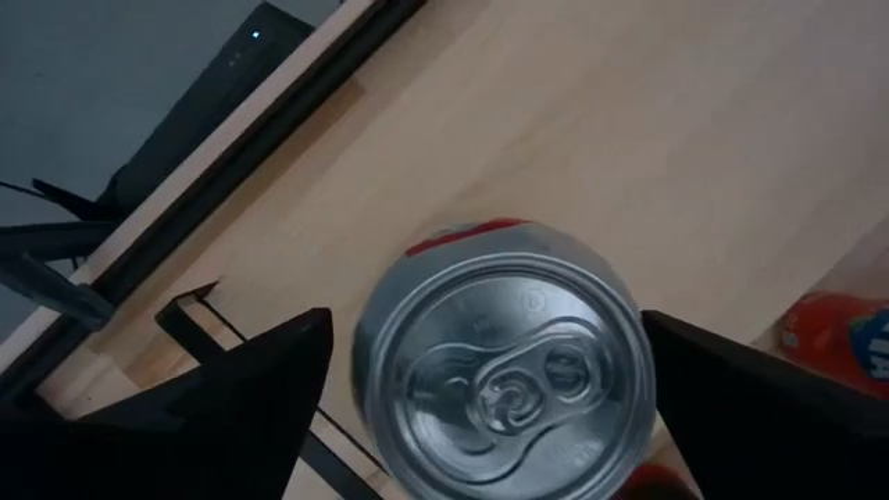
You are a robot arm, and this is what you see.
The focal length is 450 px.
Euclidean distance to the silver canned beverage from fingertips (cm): 2
